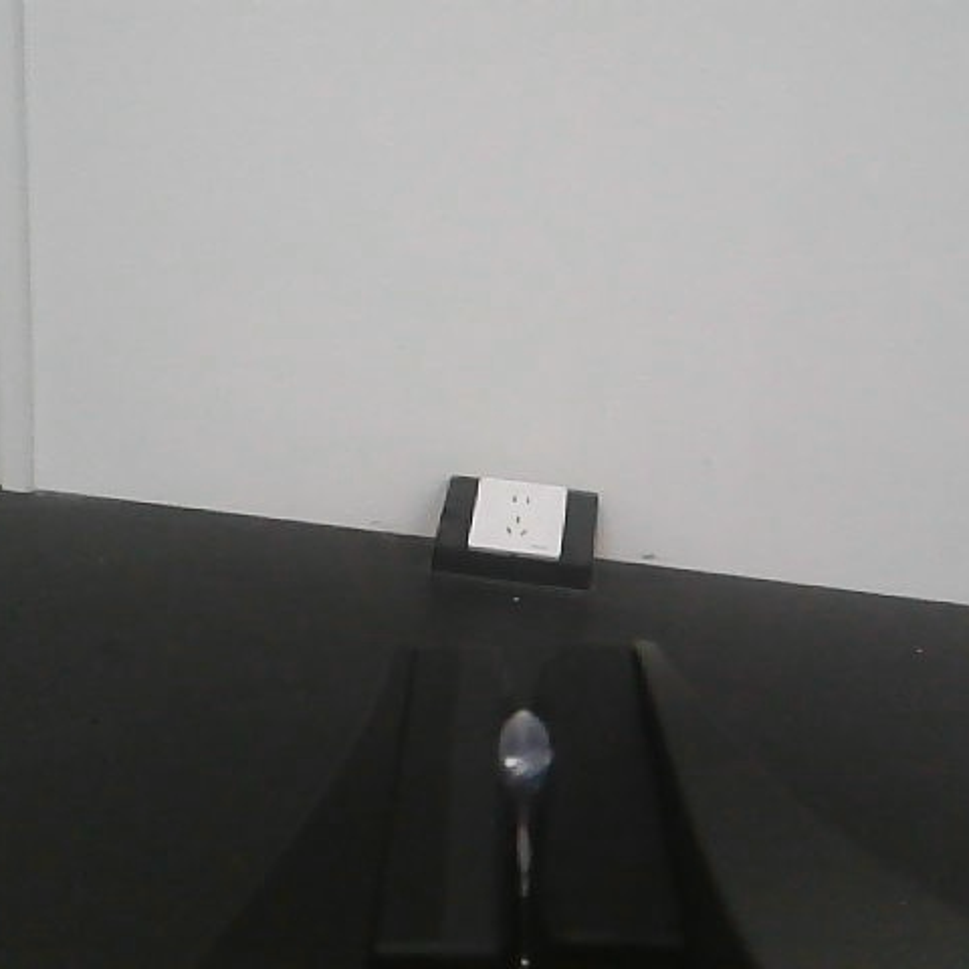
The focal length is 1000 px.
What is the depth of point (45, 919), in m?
0.45
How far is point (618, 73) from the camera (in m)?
0.87
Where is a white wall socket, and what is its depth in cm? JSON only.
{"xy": [519, 515], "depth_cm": 93.0}
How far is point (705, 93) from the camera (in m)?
0.87
